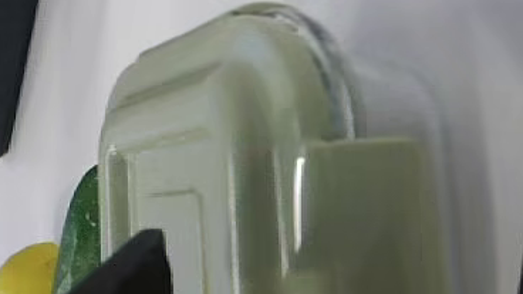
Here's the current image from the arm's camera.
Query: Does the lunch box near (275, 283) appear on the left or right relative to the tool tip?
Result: left
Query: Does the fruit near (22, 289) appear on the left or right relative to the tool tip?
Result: left
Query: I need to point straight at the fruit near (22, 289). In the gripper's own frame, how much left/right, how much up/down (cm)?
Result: left 16.5 cm and down 15.8 cm
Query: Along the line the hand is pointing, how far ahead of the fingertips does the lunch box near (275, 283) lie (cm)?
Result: about 1.6 cm
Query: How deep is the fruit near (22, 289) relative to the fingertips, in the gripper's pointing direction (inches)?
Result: about 8.2 in
